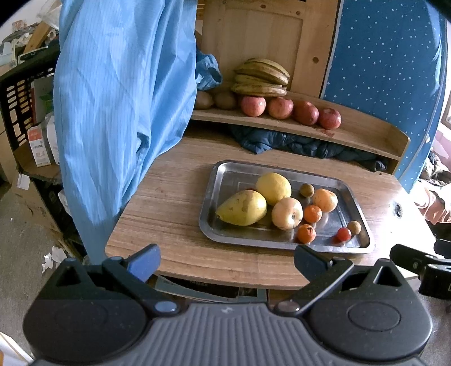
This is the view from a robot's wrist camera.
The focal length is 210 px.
- What 3D move in camera directions (left/right, up/down, forward/back) takes the steel tray at 230,177 to the position of the yellow pear at 246,207? Use inches. Round it.
- Right 1 inch; down 2 inches; back 5 inches
- Considering only width, is the yellow pear at 246,207 too wide to pass between fingers opened to 1.2 inches?
- Yes
